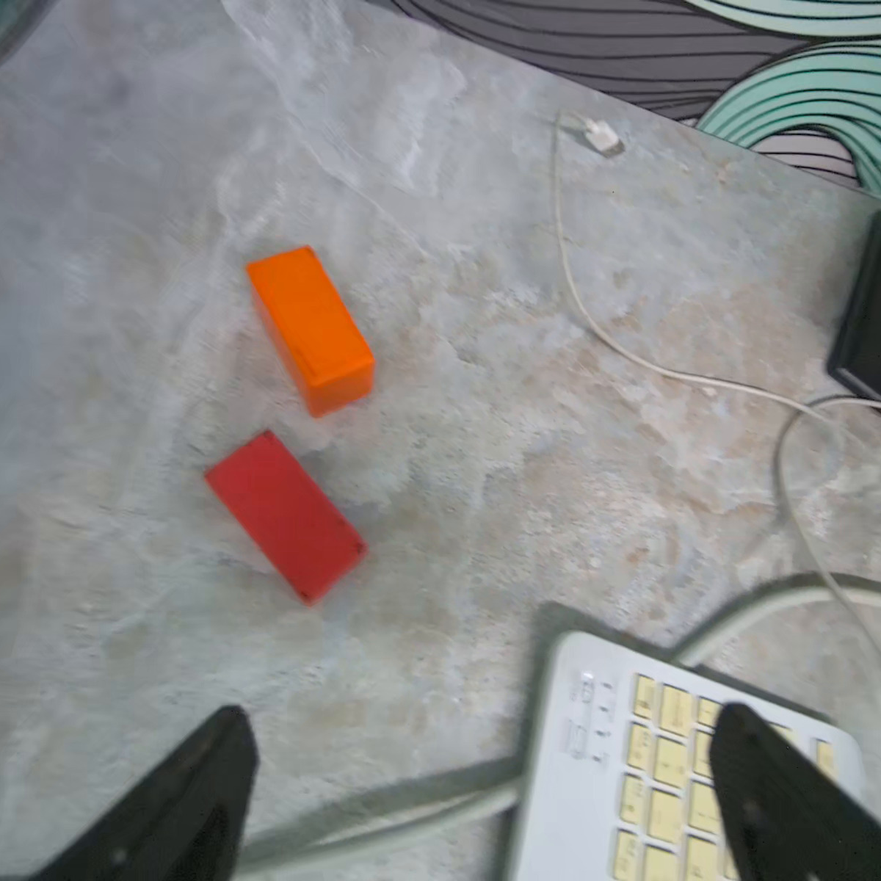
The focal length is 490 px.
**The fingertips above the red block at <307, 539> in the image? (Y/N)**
N.

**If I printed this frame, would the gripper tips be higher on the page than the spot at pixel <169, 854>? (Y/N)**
Y.

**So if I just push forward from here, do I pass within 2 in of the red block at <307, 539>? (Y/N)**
N.

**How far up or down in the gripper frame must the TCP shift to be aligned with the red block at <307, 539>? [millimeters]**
23 mm down.

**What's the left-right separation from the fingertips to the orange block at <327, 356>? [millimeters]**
60 mm left.

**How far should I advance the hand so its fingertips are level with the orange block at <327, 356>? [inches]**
5.0 in.

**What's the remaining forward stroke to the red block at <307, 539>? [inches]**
3.4 in.

